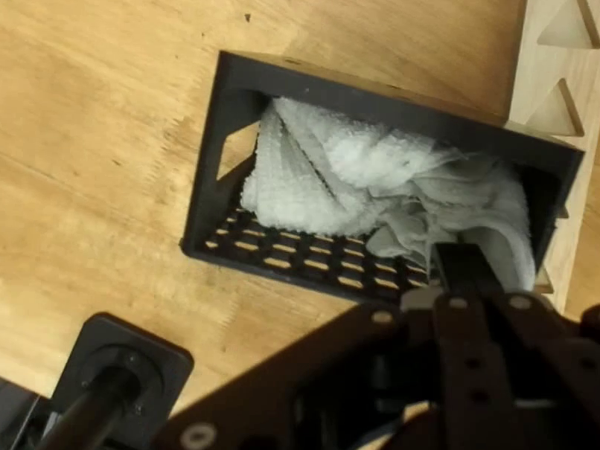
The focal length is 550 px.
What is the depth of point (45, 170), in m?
0.336
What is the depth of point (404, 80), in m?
0.317
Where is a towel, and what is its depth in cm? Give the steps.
Location: (351, 177)
Opposite edges: (257, 156), (528, 229)
Span in the image = sqrt((528 - 257)^2 + (229 - 156)^2) = 281 px
Physical span ≈ 12.2 cm
Depth = focal length * physical span / span in the image = 550 * 12.2 / 281 = 23.9 cm
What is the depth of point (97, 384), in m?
0.338
